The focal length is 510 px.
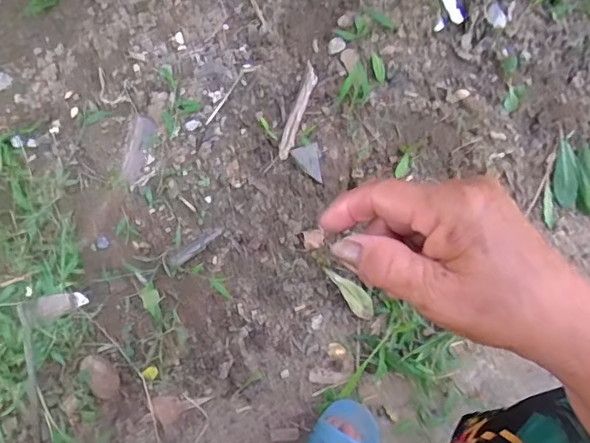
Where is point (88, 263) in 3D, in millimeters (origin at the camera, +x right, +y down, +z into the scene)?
(-260, 53, 618)

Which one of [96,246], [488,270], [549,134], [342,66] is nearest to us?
[488,270]

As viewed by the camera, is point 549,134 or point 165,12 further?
point 549,134

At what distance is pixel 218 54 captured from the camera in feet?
2.238

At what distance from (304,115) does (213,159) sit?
5.34 inches

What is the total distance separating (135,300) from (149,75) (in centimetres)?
29.0

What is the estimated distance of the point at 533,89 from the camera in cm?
83.8

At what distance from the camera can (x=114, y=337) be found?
61.0cm

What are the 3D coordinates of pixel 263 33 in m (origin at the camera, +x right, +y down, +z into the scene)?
(-0.044, -0.242, 0.686)

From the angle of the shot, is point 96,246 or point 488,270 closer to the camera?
point 488,270

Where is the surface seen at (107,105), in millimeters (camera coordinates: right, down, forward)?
(-251, -153, 673)

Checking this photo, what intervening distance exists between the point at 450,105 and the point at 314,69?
220 mm

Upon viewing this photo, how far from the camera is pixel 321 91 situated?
0.712 m

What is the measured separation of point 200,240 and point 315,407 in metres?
0.263

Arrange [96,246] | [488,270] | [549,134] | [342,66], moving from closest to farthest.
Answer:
1. [488,270]
2. [96,246]
3. [342,66]
4. [549,134]

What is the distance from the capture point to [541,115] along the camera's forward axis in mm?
846

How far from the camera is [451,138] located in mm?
785

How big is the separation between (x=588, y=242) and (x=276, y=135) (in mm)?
534

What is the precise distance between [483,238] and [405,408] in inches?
19.63

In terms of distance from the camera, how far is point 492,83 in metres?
0.815

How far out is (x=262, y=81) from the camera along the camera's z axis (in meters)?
0.687

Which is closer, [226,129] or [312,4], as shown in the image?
[226,129]

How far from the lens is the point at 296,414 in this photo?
65.3cm
